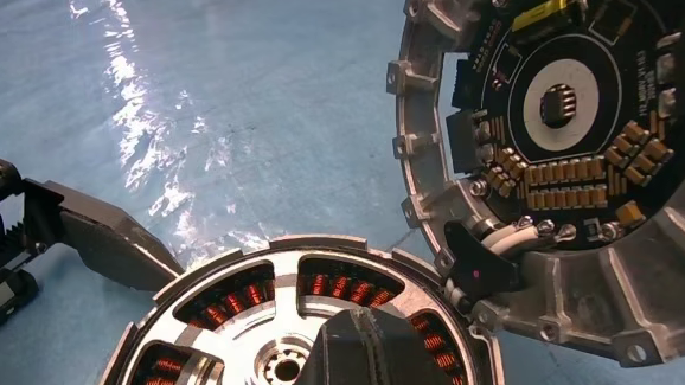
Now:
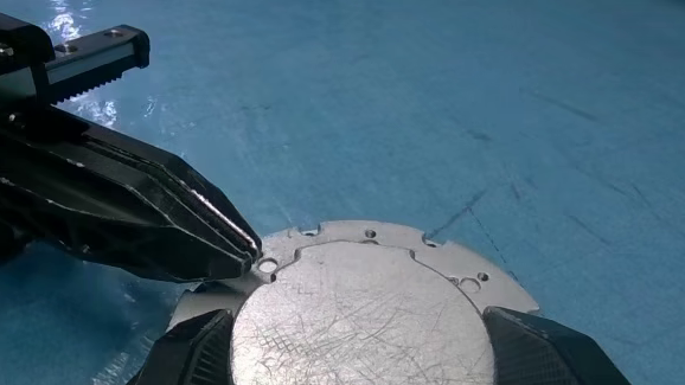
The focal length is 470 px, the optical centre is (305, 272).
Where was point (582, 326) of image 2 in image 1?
hidden
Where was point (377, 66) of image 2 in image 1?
[363, 73]
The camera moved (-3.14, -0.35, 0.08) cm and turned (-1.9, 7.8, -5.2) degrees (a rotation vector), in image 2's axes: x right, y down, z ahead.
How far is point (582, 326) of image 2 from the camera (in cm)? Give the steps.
Same point in image 1: hidden, so can't triangulate
Depth ≈ 15.0 cm
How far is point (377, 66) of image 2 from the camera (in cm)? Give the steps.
Same point in image 1: (363, 73)
Lens distortion: small
Without the rotation = (363, 73) rotated by (1.9, -7.8, 5.2) degrees = (318, 60)
Shift in x = 318 - 377 = -59 px
Pixels from centre = 318 - 305 = 13 px
Depth = (focal length · move right - pixels from centre · move ahead) / shift = (470 · (-3.14) - 13 · 0.08) / (-59) = (-1475.8 - 1.04) / (-59) = -1476.84 / (-59) = 25.0 cm
